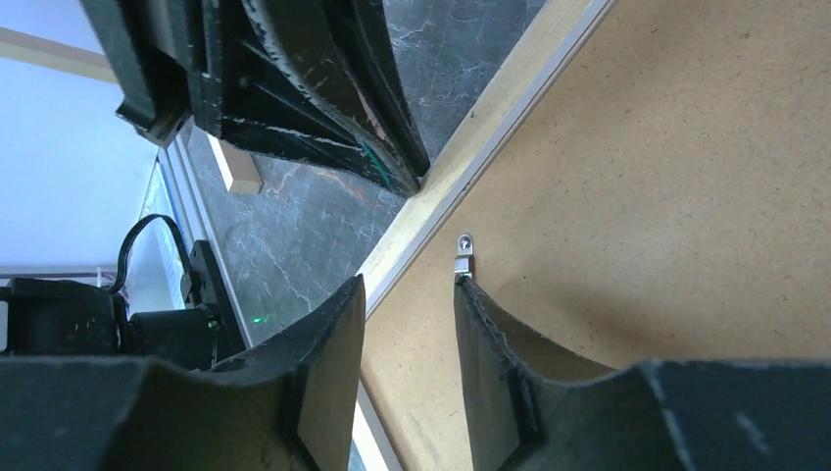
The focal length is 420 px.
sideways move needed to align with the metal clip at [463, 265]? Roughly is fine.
Maybe 0.02 m right.
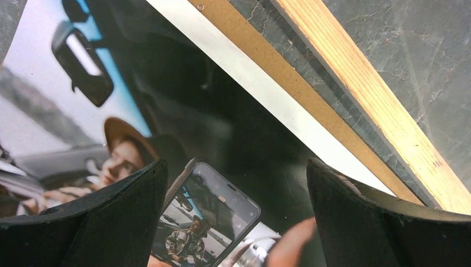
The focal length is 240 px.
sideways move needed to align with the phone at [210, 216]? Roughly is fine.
Maybe 0.02 m left.
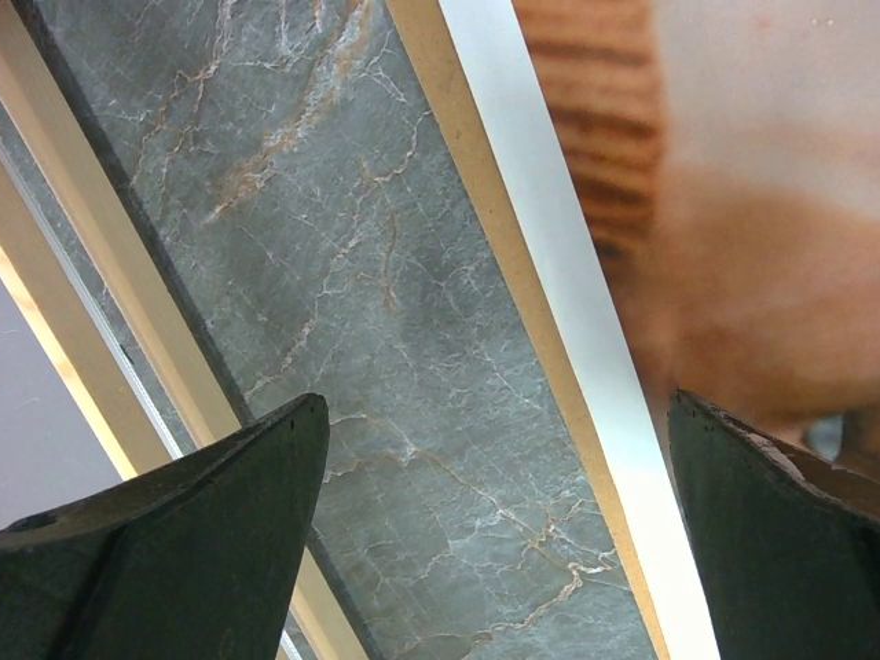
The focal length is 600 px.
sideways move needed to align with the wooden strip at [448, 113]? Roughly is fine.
Maybe 0.01 m left.
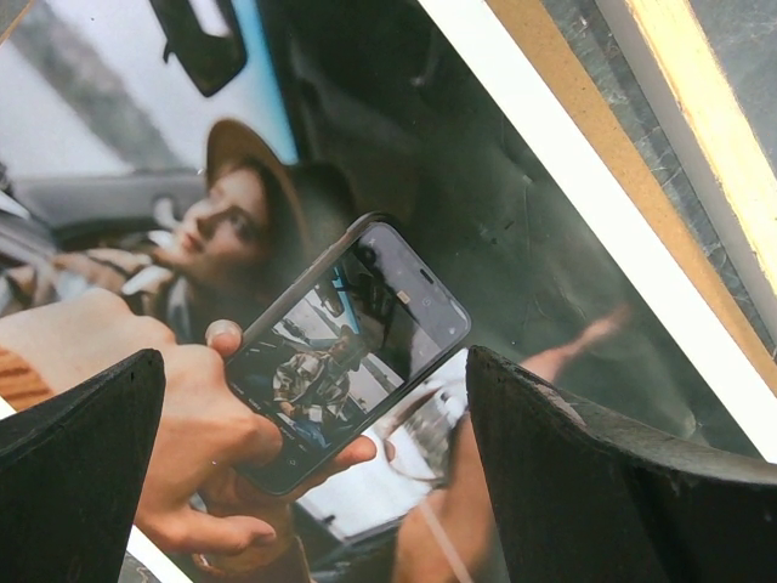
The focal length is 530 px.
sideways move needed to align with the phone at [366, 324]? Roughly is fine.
Maybe 0.02 m right.
